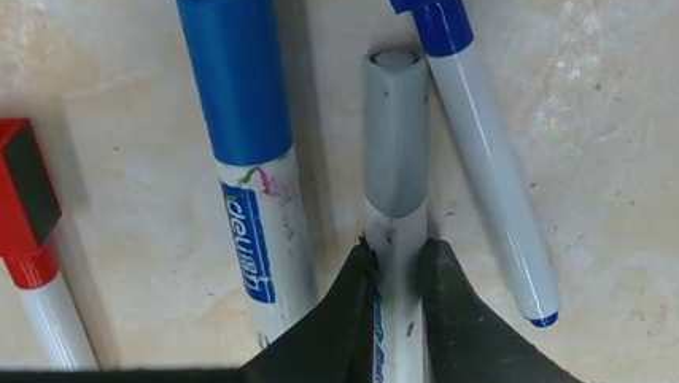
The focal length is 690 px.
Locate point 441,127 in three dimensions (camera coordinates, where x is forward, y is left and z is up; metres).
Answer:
(0.134, -0.020, 0.013)

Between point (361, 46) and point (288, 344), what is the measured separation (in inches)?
2.26

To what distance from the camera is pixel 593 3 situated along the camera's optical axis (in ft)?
0.391

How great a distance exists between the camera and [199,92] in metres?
0.120

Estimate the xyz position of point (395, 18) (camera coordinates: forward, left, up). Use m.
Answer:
(0.122, -0.010, 0.031)

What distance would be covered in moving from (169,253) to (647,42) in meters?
0.107

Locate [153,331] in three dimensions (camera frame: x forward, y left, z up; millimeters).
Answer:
(166, 43, -33)

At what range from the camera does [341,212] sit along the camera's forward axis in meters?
0.146

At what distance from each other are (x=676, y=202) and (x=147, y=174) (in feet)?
0.365

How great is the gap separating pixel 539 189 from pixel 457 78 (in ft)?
0.121

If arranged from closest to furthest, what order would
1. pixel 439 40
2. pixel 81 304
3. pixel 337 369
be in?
pixel 337 369 < pixel 439 40 < pixel 81 304

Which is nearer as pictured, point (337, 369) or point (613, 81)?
point (337, 369)

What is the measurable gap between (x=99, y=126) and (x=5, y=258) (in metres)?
0.033

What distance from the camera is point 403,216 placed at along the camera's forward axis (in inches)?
5.29

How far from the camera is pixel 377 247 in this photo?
140 mm

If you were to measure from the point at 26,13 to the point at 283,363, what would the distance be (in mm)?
80

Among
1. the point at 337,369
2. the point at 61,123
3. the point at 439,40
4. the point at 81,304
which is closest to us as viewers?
the point at 337,369

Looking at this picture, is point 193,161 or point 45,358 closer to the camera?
point 193,161

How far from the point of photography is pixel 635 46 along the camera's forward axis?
0.123 meters

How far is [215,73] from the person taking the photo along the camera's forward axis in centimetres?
11.5

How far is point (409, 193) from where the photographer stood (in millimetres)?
132

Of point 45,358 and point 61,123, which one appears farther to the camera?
point 45,358

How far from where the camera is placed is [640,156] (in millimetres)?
136
